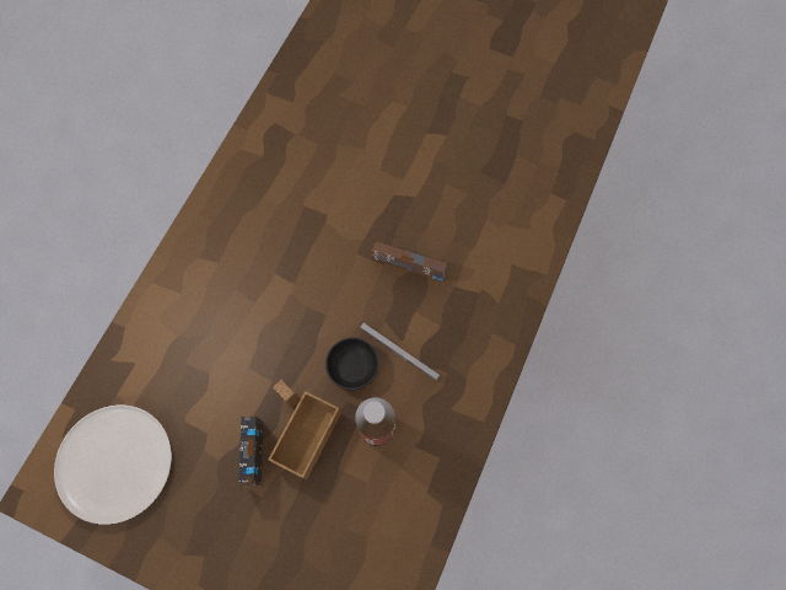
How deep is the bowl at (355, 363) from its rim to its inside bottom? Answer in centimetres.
3 centimeters.

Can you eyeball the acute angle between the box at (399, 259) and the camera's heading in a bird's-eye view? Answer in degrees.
72 deg.

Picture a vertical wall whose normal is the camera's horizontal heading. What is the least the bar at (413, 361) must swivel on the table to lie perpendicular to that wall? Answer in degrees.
55 deg.

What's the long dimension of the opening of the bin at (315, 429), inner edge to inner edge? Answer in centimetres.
11 centimeters.

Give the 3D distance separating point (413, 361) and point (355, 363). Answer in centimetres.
10 centimeters.

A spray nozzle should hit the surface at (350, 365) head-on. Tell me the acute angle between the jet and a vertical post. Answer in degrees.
0 deg.

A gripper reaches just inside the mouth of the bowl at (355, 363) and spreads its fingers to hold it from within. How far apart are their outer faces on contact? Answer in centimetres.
8 centimeters.

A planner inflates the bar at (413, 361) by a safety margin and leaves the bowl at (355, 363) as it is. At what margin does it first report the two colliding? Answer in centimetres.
2 centimeters.

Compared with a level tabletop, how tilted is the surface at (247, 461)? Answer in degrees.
2 deg.

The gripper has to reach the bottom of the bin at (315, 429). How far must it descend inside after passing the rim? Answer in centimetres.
5 centimeters.

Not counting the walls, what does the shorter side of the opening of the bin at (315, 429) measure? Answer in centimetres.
6 centimeters.

